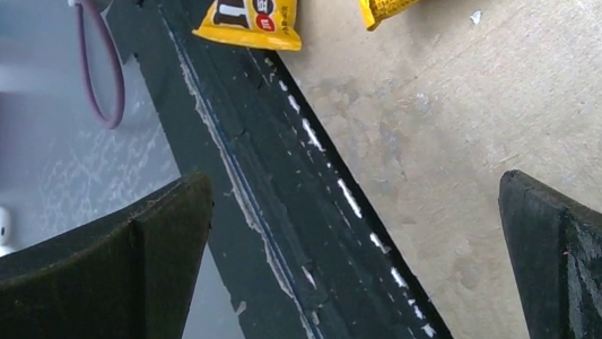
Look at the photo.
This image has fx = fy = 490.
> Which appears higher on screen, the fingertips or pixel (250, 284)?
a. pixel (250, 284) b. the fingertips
b.
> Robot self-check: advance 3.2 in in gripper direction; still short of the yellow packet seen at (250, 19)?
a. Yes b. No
a.
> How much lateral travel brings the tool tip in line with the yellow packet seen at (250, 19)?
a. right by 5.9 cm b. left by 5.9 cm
b.
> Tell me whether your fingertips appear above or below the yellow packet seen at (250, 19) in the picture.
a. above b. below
b.
